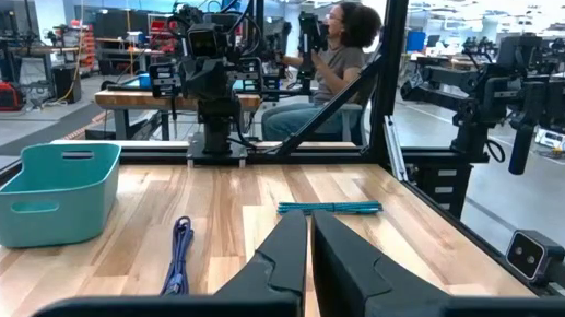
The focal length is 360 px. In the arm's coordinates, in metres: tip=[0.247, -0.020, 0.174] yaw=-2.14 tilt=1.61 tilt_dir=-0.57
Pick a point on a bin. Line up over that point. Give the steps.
Bin: pixel (50, 194)
Where the gripper would land: below the image
Gap right in the image ≈ -0.276 m
Gap up in the image ≈ 0.275 m
Image right, in the arm's axes = (cos(yaw), sin(yaw)) = (cos(-2.14), sin(-2.14)) = (-0.539, -0.842)
Image up, in the arm's axes = (-sin(yaw), cos(yaw)) = (0.842, -0.539)
Move = gap right × image right + gap up × image up = -0.276 × (-0.539, -0.842) + 0.275 × (0.842, -0.539) = (0.380, 0.084) m
Target = tip + move = (0.247, -0.020) + (0.380, 0.084) = (0.627, 0.064) m
Distance to move = √(0.380² + 0.084²) = 0.389 m
Lined up before the move (within 0.02 m)? 0.389 ≥ 0.02, so no
